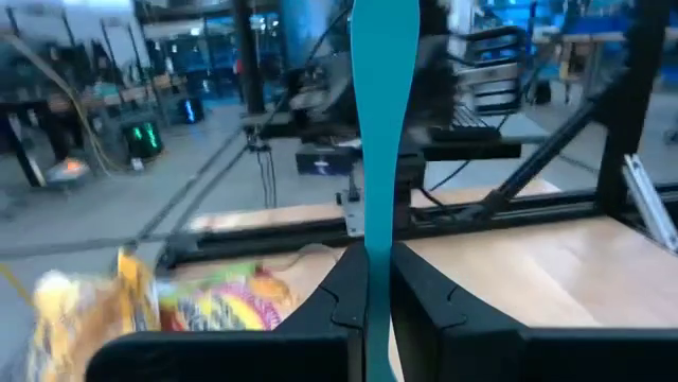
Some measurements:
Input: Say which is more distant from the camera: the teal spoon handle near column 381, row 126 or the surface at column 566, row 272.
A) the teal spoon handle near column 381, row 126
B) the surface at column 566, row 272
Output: B) the surface at column 566, row 272
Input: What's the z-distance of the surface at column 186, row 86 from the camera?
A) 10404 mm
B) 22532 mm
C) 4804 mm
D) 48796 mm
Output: C) 4804 mm
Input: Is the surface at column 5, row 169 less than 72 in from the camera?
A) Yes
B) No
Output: B) No
